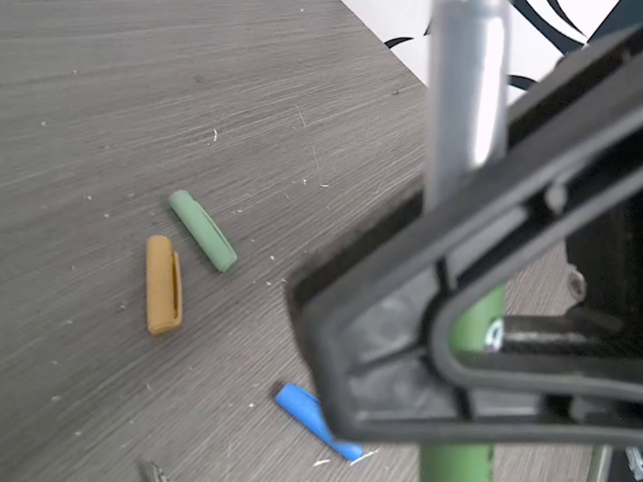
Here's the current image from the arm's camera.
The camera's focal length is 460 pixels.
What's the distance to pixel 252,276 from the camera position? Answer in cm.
roughly 32.9 centimeters
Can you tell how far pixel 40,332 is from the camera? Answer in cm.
roughly 26.6 centimeters
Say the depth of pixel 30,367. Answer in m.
roughly 0.255 meters
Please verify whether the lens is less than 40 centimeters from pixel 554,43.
no
